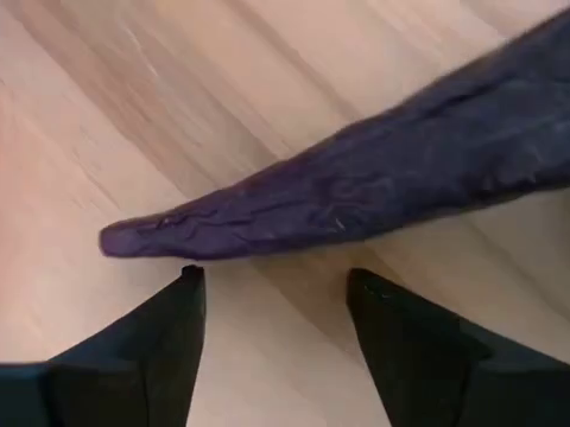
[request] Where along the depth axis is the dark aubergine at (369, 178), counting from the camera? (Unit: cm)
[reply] 9 centimeters
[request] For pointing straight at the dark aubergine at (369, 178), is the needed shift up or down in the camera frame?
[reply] up
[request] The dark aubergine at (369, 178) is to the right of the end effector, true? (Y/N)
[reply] Y
